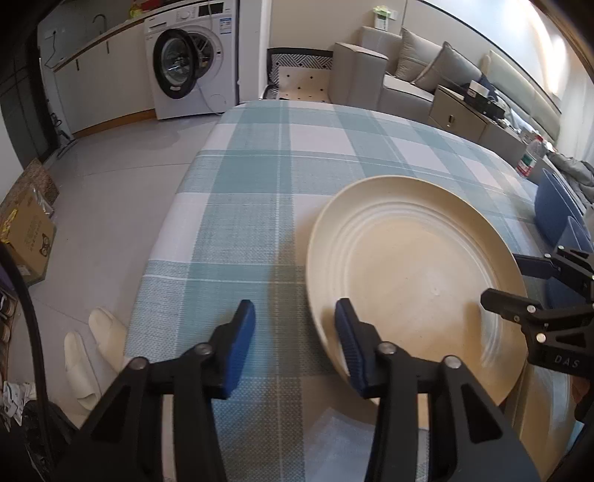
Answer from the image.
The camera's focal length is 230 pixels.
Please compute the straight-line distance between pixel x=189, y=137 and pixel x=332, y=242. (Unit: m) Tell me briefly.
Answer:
distance from pixel x=189, y=137 to pixel x=332, y=242 is roughly 1.302 m
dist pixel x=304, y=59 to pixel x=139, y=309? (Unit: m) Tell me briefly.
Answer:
The straight-line distance between pixel x=304, y=59 and pixel x=139, y=309 is 1.974 m.
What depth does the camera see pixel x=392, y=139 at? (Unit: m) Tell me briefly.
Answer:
From the viewpoint of this photo, pixel x=392, y=139 is 0.287 m away.
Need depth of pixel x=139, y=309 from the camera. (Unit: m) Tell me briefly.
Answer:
The distance from the camera to pixel x=139, y=309 is 0.121 m.
